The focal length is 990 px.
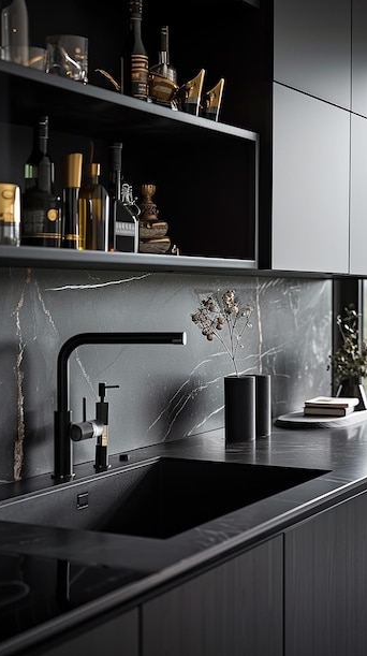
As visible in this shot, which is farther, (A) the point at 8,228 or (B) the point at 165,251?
(B) the point at 165,251

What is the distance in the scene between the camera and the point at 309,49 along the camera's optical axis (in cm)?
282

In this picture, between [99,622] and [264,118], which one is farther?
[264,118]

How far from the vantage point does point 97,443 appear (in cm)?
240

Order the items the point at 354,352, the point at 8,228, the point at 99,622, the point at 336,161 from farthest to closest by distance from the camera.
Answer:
1. the point at 354,352
2. the point at 336,161
3. the point at 8,228
4. the point at 99,622

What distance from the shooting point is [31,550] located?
167cm

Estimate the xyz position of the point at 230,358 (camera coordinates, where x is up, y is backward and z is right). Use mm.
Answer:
(-97, -3211, 151)

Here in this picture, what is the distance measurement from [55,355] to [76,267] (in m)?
0.23

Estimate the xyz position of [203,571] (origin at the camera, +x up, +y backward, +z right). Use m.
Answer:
(-0.41, -1.66, 0.03)

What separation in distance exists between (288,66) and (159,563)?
5.23 feet

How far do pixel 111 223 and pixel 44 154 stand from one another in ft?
0.72

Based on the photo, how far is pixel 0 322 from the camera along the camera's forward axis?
2238 millimetres

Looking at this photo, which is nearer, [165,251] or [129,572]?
[129,572]

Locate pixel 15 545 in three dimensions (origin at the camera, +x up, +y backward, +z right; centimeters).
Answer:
(-37, -170, -29)

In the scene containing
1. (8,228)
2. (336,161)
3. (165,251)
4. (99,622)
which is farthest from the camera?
(336,161)

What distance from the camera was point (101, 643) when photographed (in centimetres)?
139

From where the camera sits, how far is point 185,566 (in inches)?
62.9

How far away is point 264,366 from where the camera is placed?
11.2 ft

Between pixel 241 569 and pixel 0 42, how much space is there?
108cm

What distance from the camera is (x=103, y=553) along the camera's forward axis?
5.35ft

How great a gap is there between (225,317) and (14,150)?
1072 mm

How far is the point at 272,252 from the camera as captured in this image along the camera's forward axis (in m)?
2.65

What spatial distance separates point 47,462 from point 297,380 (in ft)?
4.81
